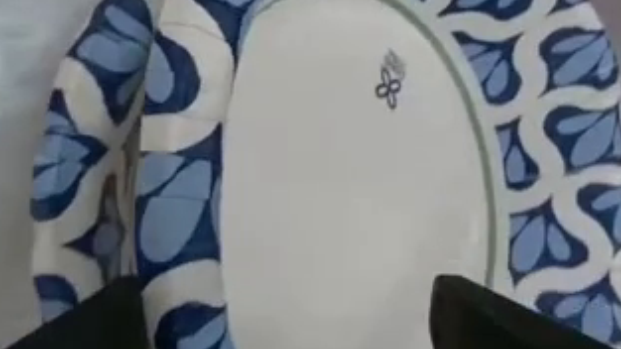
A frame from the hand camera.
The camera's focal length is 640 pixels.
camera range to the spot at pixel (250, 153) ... 19 cm
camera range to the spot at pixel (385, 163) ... 22 cm
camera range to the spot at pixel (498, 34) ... 22 cm
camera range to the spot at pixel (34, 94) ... 19 cm
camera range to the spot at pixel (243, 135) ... 19 cm
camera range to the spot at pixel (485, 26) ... 22 cm
